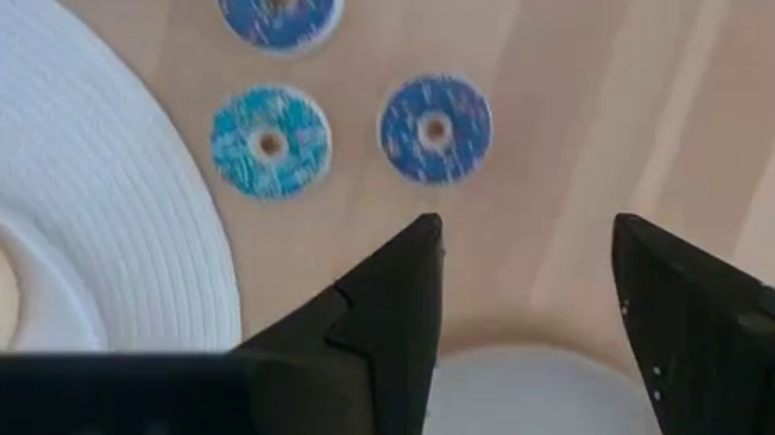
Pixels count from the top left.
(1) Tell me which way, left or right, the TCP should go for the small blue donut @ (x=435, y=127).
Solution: left
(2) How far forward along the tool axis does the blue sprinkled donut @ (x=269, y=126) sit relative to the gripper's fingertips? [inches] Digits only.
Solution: 4.7
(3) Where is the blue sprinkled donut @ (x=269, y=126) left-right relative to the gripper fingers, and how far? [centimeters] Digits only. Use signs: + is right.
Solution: -9.1
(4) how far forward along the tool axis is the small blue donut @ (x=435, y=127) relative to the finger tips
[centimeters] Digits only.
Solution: 12.9
